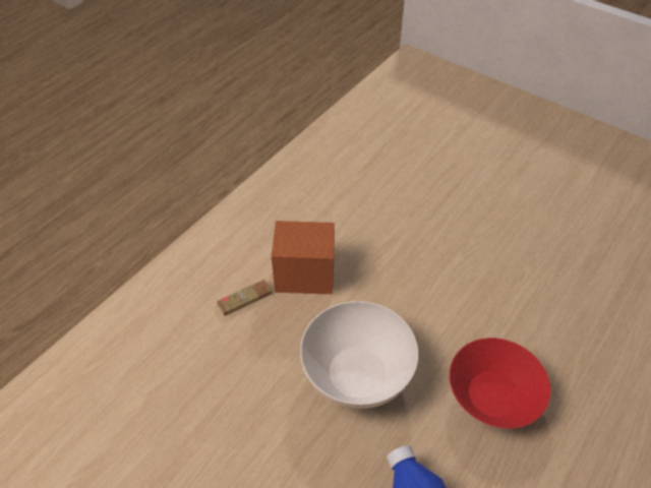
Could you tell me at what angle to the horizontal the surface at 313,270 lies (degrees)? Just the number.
90
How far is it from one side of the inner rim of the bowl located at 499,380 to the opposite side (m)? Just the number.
0.116
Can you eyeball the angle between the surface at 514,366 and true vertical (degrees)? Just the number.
40
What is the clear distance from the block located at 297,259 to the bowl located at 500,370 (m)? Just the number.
0.188
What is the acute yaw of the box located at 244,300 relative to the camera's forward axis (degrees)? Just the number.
60
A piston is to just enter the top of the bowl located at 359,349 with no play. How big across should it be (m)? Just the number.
0.137
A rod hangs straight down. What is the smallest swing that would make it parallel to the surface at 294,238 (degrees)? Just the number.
90
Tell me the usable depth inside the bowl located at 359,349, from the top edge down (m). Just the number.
0.054
